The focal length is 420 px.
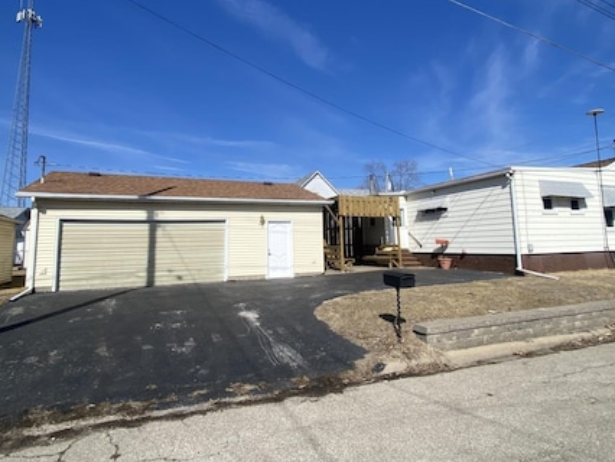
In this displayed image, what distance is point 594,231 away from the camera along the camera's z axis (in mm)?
16222

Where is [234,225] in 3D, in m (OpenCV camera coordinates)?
(-2.53, -0.20, 14.45)

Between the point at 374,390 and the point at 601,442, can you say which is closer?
the point at 601,442

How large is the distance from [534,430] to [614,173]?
1723 cm

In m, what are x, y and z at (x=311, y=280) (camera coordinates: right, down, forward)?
(0.10, 1.58, 13.76)

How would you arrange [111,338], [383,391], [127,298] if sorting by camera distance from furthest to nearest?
[127,298] > [111,338] > [383,391]

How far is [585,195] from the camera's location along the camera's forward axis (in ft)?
51.1

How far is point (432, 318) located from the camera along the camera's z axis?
25.5 feet

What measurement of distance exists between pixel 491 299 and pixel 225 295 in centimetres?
636

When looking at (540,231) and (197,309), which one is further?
(540,231)

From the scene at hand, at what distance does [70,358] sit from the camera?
19.6ft

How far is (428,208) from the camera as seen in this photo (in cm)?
1850

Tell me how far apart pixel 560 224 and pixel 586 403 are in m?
12.8

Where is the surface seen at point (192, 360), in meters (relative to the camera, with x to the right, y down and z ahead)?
(-1.60, 1.78, 5.97)

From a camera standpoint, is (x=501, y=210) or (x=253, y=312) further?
(x=501, y=210)

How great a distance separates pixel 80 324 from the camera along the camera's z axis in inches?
311

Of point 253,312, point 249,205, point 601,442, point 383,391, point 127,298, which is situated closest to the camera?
point 601,442

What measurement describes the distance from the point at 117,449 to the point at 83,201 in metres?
10.7

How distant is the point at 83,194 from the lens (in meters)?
12.3

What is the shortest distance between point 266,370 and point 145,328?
9.95 feet

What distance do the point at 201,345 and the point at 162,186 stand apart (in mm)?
9296

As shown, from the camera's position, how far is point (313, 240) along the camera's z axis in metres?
15.8

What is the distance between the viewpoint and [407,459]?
3.36 m
